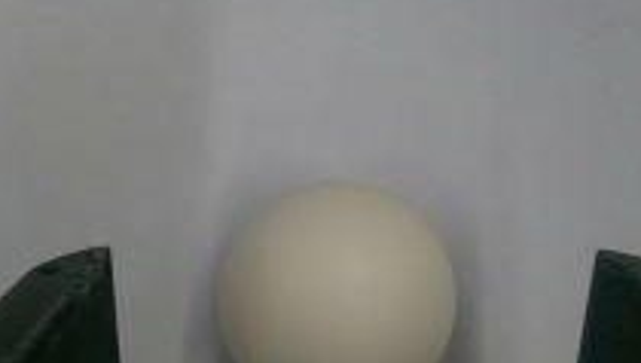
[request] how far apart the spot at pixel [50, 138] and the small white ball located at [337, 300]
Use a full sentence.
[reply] The real-world distance between the spot at pixel [50, 138] and the small white ball located at [337, 300] is approximately 8.4 cm.
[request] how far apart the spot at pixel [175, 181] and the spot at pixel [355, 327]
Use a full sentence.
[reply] The real-world distance between the spot at pixel [175, 181] and the spot at pixel [355, 327] is approximately 6.2 cm.
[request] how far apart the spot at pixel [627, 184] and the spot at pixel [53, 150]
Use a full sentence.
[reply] The real-world distance between the spot at pixel [627, 184] and the spot at pixel [53, 150] is approximately 12.5 cm.
